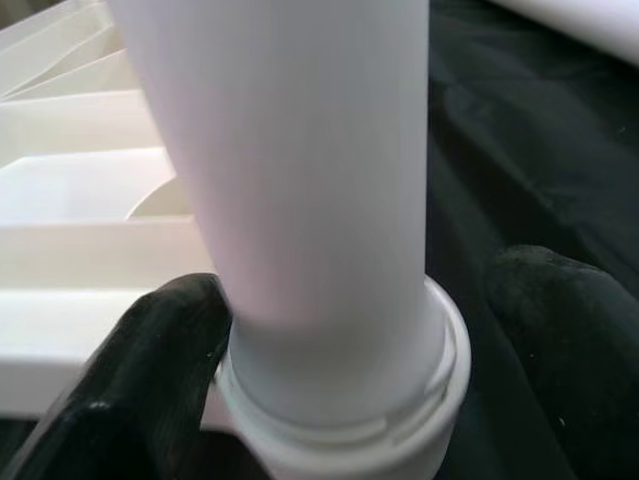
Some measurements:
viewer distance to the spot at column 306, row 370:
7.3 cm
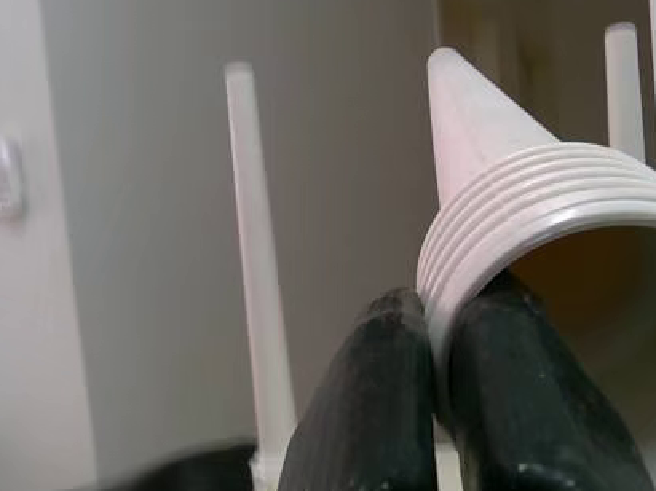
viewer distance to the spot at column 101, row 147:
89.5 cm
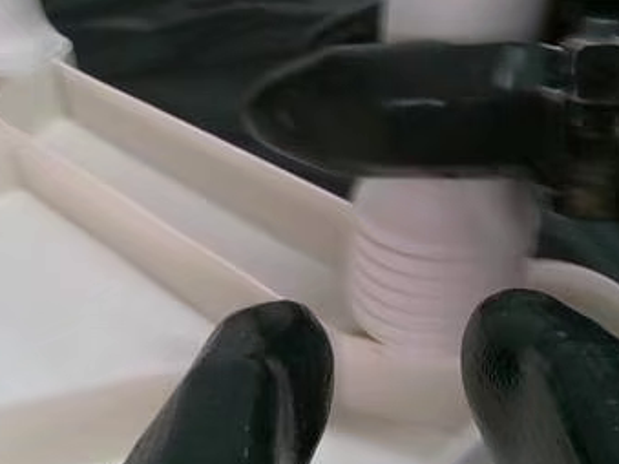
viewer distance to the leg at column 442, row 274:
18.1 cm
